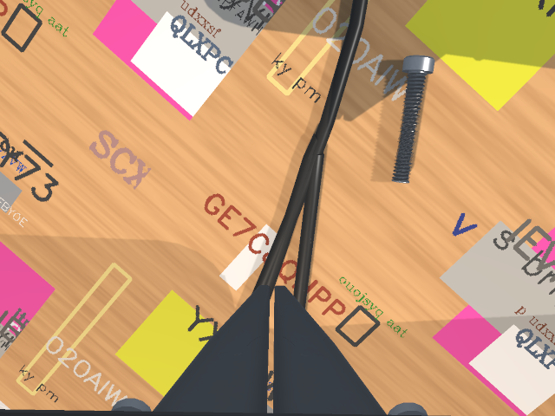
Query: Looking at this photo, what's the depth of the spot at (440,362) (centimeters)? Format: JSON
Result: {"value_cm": 15.3}
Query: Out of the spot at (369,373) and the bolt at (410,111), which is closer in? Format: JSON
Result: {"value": "bolt at (410,111)"}
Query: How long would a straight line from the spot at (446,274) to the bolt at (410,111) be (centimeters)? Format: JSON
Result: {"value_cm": 5.8}
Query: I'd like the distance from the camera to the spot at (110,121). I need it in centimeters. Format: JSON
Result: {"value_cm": 15.1}
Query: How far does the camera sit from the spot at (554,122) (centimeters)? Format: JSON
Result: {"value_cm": 13.4}
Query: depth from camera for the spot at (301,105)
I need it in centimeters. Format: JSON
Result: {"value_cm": 14.3}
